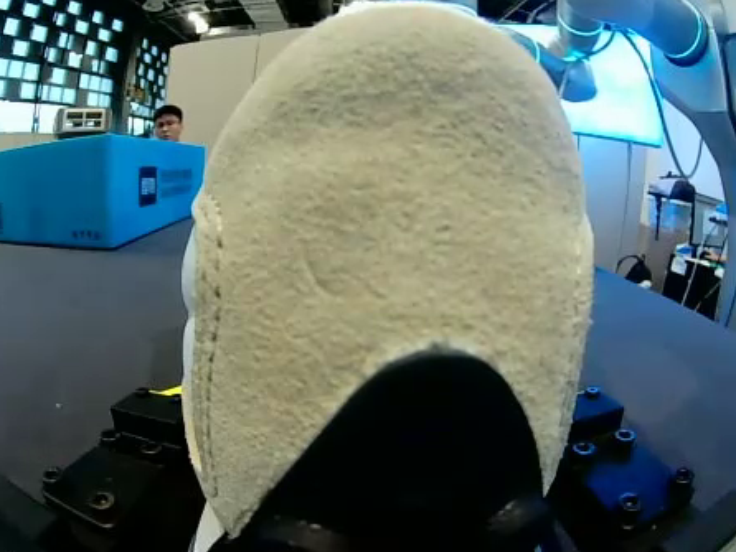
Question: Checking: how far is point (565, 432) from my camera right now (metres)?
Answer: 0.060 metres

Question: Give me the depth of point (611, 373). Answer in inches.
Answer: 6.6 inches

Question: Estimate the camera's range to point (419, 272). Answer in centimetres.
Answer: 5.3 centimetres

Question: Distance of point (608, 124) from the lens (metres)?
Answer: 1.393 metres

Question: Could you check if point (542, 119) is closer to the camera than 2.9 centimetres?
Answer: No

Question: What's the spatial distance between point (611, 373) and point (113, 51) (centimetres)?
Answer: 687.4 centimetres

